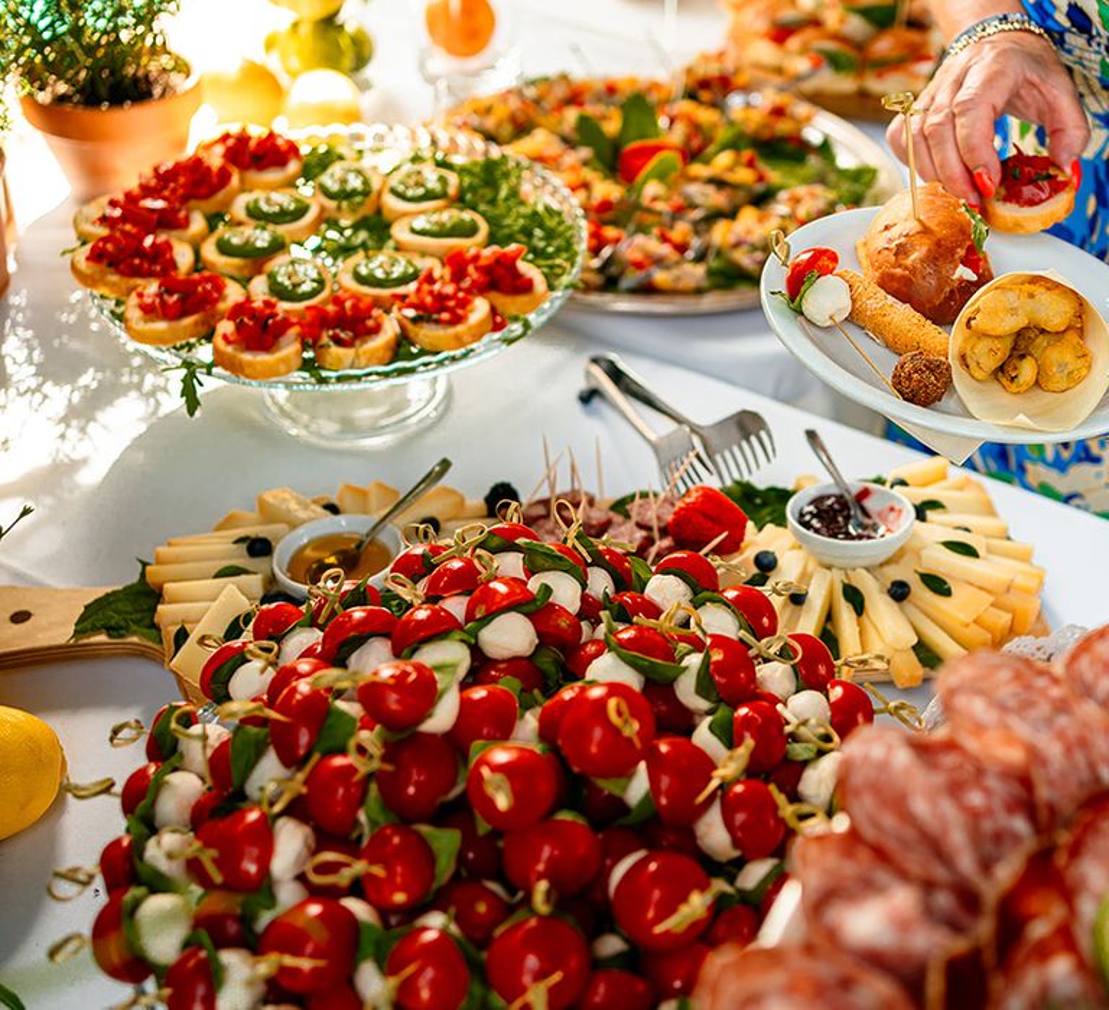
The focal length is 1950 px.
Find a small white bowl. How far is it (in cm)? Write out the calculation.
Pixel: (324, 531)
Opposite edges: (273, 561), (399, 530)
Span in the image = sqrt((399 - 273)^2 + (561 - 530)^2) = 130 px
Actual span ≈ 7.8 cm
Depth = focal length * actual span / span in the image = 1950 * 7.8 / 130 = 117.0 cm
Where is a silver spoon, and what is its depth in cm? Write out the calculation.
Pixel: (380, 524)
Opposite edges: (309, 582), (449, 462)
Span in the image = sqrt((449 - 309)^2 + (582 - 462)^2) = 184 px
Actual span ≈ 11.1 cm
Depth = focal length * actual span / span in the image = 1950 * 11.1 / 184 = 117.6 cm
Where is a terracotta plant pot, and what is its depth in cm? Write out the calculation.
Pixel: (114, 137)
Opposite edges: (51, 147), (188, 126)
Span in the image = sqrt((188 - 51)^2 + (147 - 126)^2) = 139 px
Actual span ≈ 11.0 cm
Depth = focal length * actual span / span in the image = 1950 * 11.0 / 139 = 154.3 cm
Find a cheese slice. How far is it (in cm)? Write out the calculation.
Pixel: (201, 570)
Opposite edges: (146, 576), (270, 563)
Span in the image = sqrt((270 - 146)^2 + (576 - 563)^2) = 125 px
Actual span ≈ 7.5 cm
Depth = focal length * actual span / span in the image = 1950 * 7.5 / 125 = 117.0 cm
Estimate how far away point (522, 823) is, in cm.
80.1
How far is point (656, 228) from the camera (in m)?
1.56
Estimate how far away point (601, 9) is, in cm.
208.4
